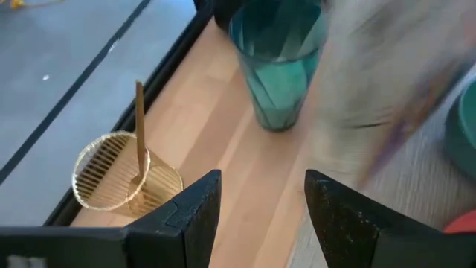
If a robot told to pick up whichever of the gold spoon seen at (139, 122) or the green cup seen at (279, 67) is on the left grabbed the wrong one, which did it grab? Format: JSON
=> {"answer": "the green cup"}
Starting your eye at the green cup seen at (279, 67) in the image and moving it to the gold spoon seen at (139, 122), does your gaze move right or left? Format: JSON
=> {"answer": "left"}
